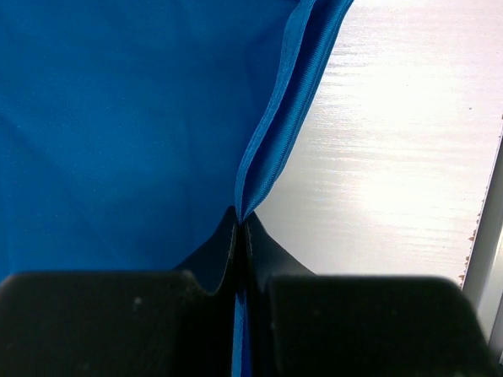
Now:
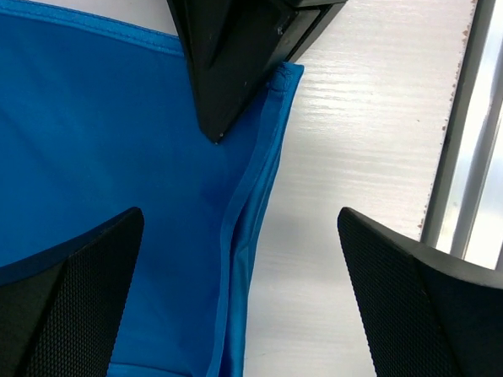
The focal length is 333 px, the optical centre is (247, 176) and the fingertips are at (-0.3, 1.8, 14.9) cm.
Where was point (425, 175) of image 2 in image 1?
[479, 175]
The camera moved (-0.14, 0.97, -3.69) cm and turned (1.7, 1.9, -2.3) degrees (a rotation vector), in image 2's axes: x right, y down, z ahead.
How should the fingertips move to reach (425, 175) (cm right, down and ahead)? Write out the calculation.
In image 1: (479, 175)
Lens distortion: small
Without the rotation = (479, 175) rotated by (-1.7, -1.9, 2.3) degrees = (463, 194)
Shift in x = 463 - 425 = 38 px
Pixels from centre = 463 - 247 = 216 px
Depth = (focal length · move right - pixels from centre · move ahead) / shift = (333 · (-0.14) - 216 · (-3.69)) / 38 = (-46.62 - (-797.04)) / 38 = 750.42 / 38 = 19.7 cm
Right of the camera ≈ 10.7 cm
Down from the camera ≈ -0.1 cm
From the fingertips = (right, down, depth) - fingertips = (10.7, -0.1, 19.7) - (-0.3, 1.8, 14.9) = (11.0, -1.9, 4.8) cm
Would closing now pinch that exact spot? no
